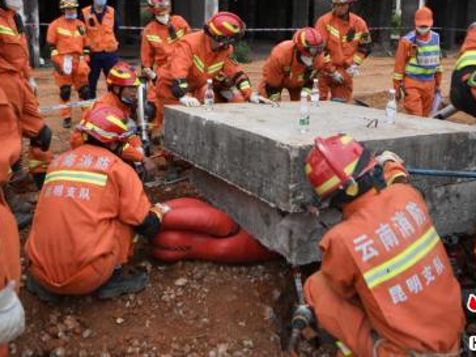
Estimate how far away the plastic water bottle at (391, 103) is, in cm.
445.3
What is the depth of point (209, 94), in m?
5.223
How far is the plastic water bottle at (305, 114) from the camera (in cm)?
391.6
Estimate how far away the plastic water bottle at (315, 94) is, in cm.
575.4
